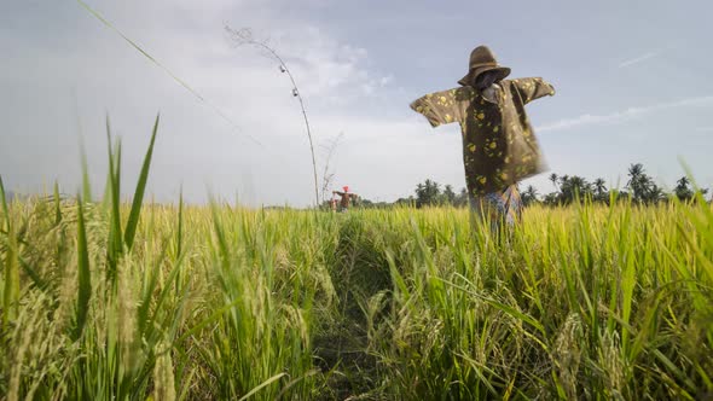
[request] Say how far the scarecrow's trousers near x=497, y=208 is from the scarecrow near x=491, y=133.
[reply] Roughly 0.51 m
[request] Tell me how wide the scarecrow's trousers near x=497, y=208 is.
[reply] Roughly 0.33 m
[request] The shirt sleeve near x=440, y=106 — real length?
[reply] Roughly 0.35 m
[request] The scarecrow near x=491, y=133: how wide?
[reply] Roughly 0.84 m
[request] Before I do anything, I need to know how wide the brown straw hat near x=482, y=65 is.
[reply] Roughly 0.28 m
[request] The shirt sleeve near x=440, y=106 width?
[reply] Roughly 0.22 m
